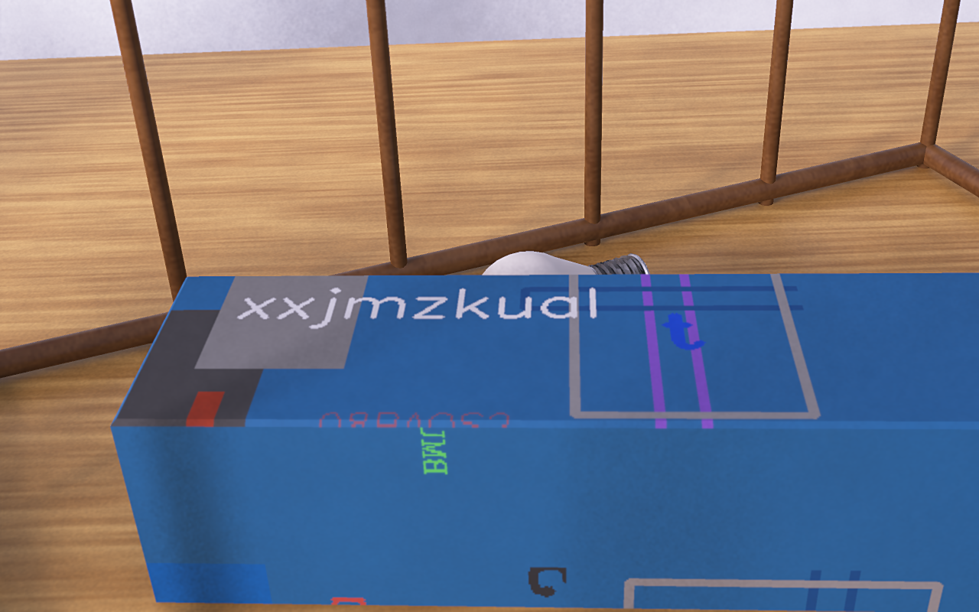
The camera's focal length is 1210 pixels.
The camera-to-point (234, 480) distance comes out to 18.7 cm.
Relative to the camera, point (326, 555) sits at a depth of 19.4 cm.
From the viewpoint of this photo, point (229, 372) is 19.2 cm away.
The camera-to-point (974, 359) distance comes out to 18.7 cm.
